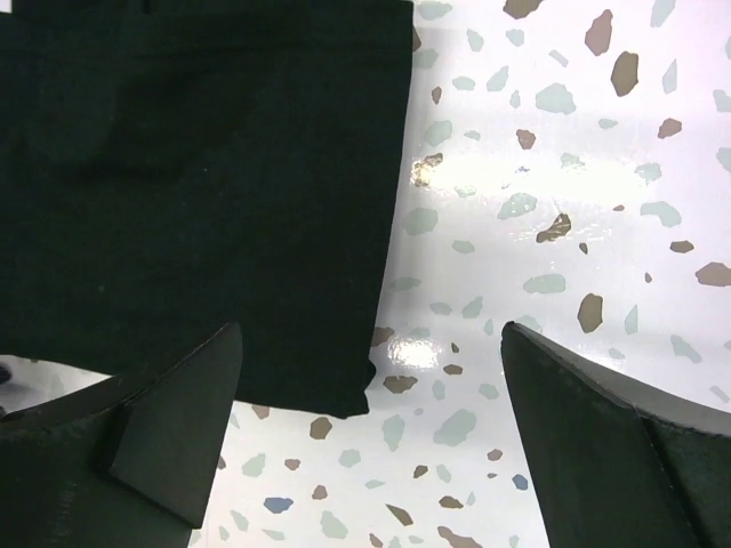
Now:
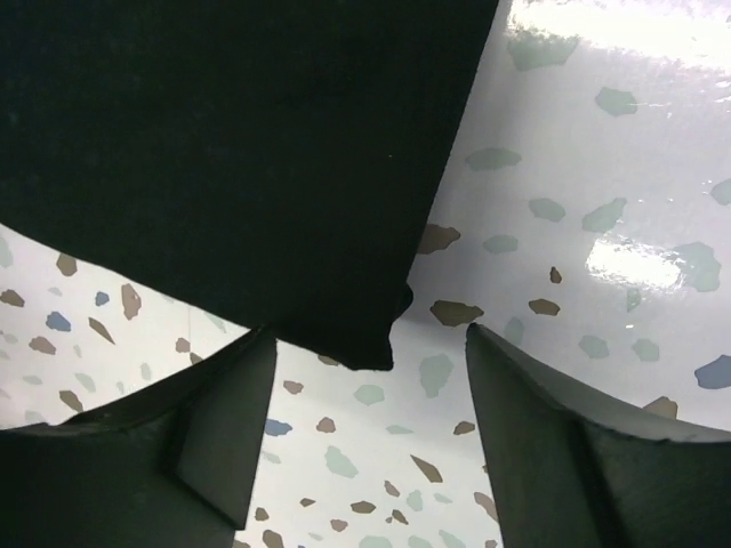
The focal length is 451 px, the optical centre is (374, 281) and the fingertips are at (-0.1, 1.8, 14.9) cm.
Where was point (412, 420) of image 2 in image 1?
[383, 473]
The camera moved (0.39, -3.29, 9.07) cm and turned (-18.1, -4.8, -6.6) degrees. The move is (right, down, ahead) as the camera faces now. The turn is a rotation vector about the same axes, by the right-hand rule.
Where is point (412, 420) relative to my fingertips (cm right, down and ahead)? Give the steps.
Same point in image 1: (383, 473)
Lens distortion: small
With the camera's turn undone = (383, 473) rotated by (18.1, 4.8, 6.6) degrees = (406, 323)
Disparity in y = 323 - 420 = -97 px
Pixels from centre = 323 - 281 = 42 px
Depth = (focal length × move down - pixels from centre × move ahead) / disparity = (451 × (-3.29) - 42 × 9.07) / (-97) = (-1483.79 - 380.94) / (-97) = -1864.73 / (-97) = 19.2 cm
Right of the camera = (x - centre x) × depth / focal length = (412 - 374) × 19.2 / 451 = 1.6 cm
Down from the camera = (y - centre y) × depth / focal length = (420 - 281) × 19.2 / 451 = 5.9 cm
Offset = (right, down, depth) - fingertips = (1.6, 5.9, 19.2) - (-0.1, 1.8, 14.9) = (1.7, 4.1, 4.3) cm
Would closing now pinch that exact spot? no
